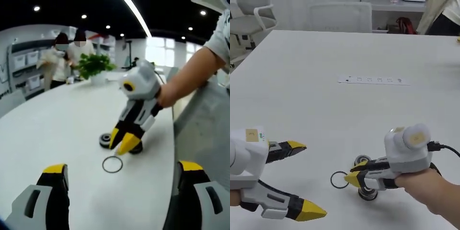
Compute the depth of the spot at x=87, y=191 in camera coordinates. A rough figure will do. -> Approximately 0.15 metres.
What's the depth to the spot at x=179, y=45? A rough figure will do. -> Approximately 3.27 metres.
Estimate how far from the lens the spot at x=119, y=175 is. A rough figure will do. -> Approximately 0.18 metres.
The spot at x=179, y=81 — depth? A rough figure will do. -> Approximately 0.22 metres.
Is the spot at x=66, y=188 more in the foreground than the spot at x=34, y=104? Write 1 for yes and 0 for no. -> 1
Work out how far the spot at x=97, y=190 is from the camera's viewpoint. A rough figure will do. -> Approximately 0.15 metres.
